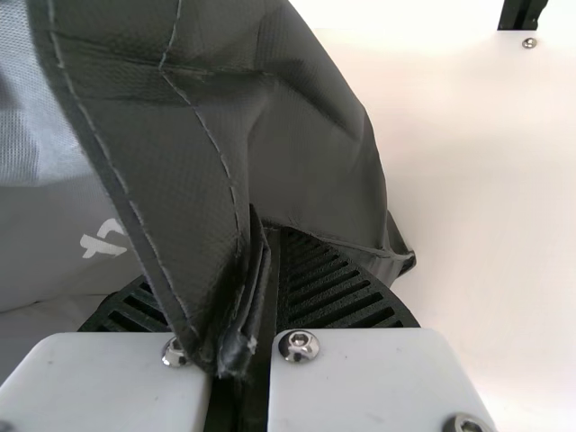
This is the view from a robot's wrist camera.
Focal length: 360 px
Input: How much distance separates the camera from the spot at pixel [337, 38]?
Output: 49.7 cm or so.
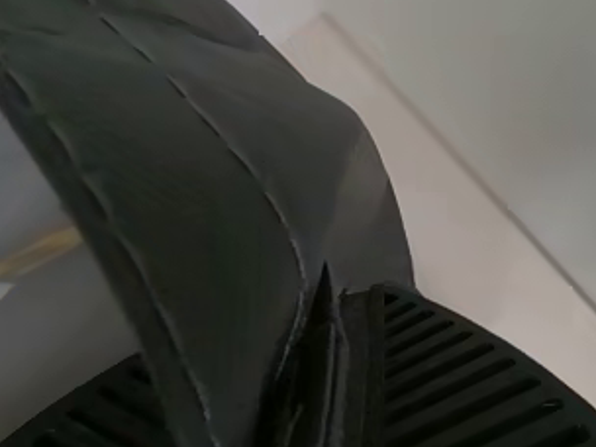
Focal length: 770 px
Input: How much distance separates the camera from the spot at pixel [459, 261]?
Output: 50.0 cm or so.
